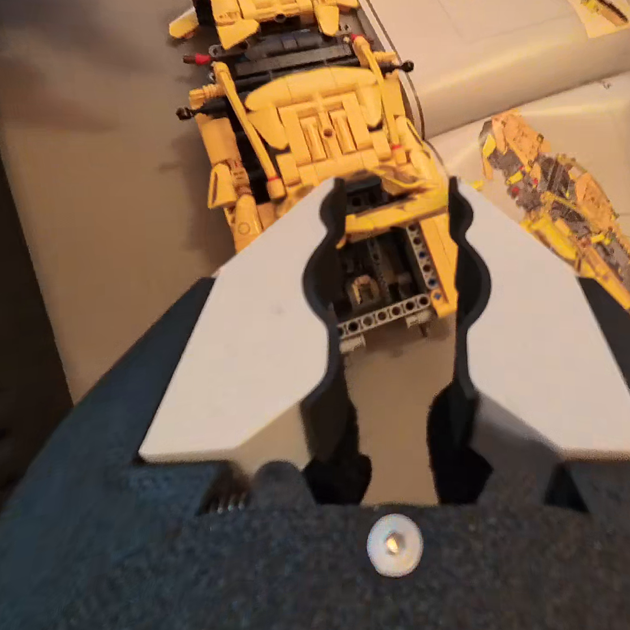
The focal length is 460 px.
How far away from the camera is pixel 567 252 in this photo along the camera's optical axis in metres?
0.281

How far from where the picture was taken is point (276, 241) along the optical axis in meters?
0.107

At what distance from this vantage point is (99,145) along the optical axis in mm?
282

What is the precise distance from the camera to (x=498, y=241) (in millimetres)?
97

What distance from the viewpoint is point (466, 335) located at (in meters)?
0.079

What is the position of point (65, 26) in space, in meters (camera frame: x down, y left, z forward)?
(-0.178, 0.148, 0.282)

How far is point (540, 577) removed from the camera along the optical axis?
4.9cm

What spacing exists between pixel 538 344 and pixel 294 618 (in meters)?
0.052

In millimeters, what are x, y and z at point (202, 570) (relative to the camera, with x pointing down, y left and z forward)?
(25, 10, 57)

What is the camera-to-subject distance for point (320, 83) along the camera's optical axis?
218mm

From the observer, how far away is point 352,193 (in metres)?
0.216

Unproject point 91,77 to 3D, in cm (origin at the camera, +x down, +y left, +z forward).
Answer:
(-14.6, 13.0, 28.2)

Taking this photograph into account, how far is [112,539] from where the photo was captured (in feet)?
0.214

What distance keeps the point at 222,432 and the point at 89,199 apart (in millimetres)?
252
